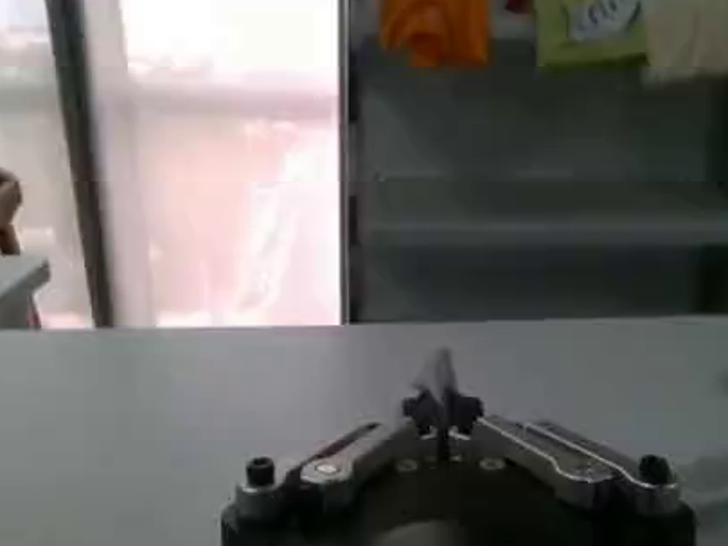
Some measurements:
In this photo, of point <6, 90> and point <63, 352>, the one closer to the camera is point <63, 352>.
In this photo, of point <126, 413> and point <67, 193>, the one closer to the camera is point <126, 413>.
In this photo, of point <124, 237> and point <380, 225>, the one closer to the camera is point <380, 225>.
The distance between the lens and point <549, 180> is 1.40 metres.
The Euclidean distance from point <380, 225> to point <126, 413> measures 0.71 metres.
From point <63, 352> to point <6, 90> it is 1.37 metres.
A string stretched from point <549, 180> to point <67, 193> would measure 1.27 metres.
